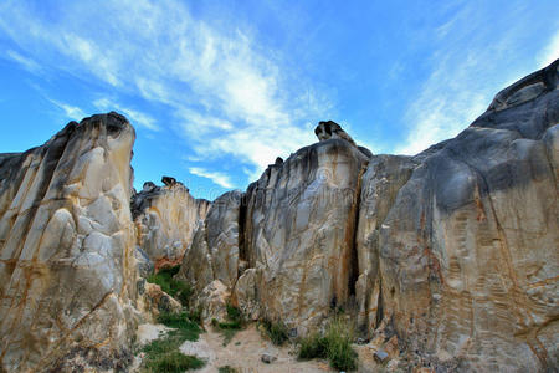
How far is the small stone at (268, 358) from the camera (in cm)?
684.8
